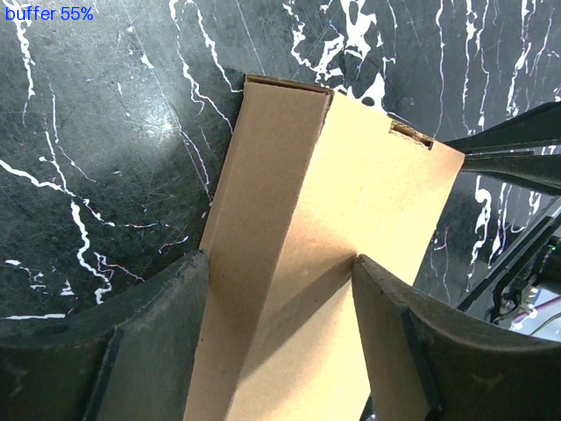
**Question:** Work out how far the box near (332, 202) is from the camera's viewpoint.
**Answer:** 125 millimetres

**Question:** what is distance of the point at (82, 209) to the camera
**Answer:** 128 millimetres

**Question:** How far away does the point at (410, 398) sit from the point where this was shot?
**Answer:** 79 millimetres

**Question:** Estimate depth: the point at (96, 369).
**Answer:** 62 millimetres

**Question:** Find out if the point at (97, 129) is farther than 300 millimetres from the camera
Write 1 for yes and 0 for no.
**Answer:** 0

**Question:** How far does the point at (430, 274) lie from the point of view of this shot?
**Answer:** 302 millimetres

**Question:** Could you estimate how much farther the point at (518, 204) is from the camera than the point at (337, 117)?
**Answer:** 258 millimetres

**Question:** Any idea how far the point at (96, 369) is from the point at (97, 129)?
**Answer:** 85 millimetres

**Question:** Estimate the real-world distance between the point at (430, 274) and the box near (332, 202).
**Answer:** 212 millimetres

